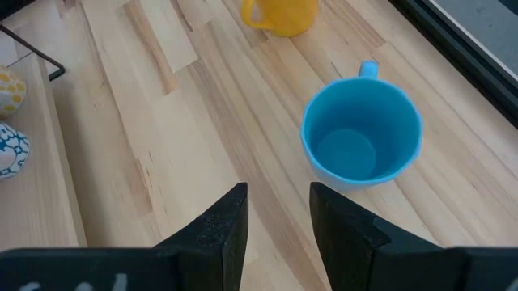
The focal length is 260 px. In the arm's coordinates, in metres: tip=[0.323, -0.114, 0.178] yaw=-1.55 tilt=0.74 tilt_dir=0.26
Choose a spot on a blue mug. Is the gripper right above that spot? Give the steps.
Blue mug: pixel (362, 120)
Going straight down, the gripper lands at: (304, 224)
Offset right in the image ≈ 0.065 m
Offset up in the image ≈ 0.097 m
Image right, in the arm's axes = (cos(yaw), sin(yaw)) = (cos(-1.55), sin(-1.55)) = (0.021, -1.000)
Image up, in the arm's axes = (-sin(yaw), cos(yaw)) = (1.000, 0.021)
Move = offset right · image right + offset up · image up = 0.065 · (0.021, -1.000) + 0.097 · (1.000, 0.021) = (0.098, -0.063) m
Goal = tip + move = (0.323, -0.114) + (0.098, -0.063) = (0.421, -0.177) m
Length of the move = √(0.098² + (-0.063)²) = 0.117 m
Lined up (within 0.02 m)? 0.117 ≥ 0.02, so no
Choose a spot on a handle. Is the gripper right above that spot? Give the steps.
Handle: pixel (263, 24)
Going straight down, the gripper lands at: (304, 224)
Offset right in the image ≈ -0.034 m
Offset up in the image ≈ 0.233 m
Image right, in the arm's axes = (cos(yaw), sin(yaw)) = (cos(-1.55), sin(-1.55)) = (0.021, -1.000)
Image up, in the arm's axes = (-sin(yaw), cos(yaw)) = (1.000, 0.021)
Move = offset right · image right + offset up · image up = -0.034 · (0.021, -1.000) + 0.233 · (1.000, 0.021) = (0.232, 0.039) m
Goal = tip + move = (0.323, -0.114) + (0.232, 0.039) = (0.555, -0.075) m
Length of the move = √(0.232² + 0.039²) = 0.235 m
Lined up (within 0.02 m)? 0.235 ≥ 0.02, so no
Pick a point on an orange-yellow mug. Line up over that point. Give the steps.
Orange-yellow mug: pixel (288, 14)
Going straight down, the gripper lands at: (304, 224)
Offset right in the image ≈ -0.003 m
Offset up in the image ≈ 0.237 m
Image right, in the arm's axes = (cos(yaw), sin(yaw)) = (cos(-1.55), sin(-1.55)) = (0.021, -1.000)
Image up, in the arm's axes = (-sin(yaw), cos(yaw)) = (1.000, 0.021)
Move = offset right · image right + offset up · image up = -0.003 · (0.021, -1.000) + 0.237 · (1.000, 0.021) = (0.237, 0.008) m
Goal = tip + move = (0.323, -0.114) + (0.237, 0.008) = (0.560, -0.106) m
Length of the move = √(0.237² + 0.008²) = 0.237 m
Already lined up (within 0.02 m)? 0.237 ≥ 0.02, so no
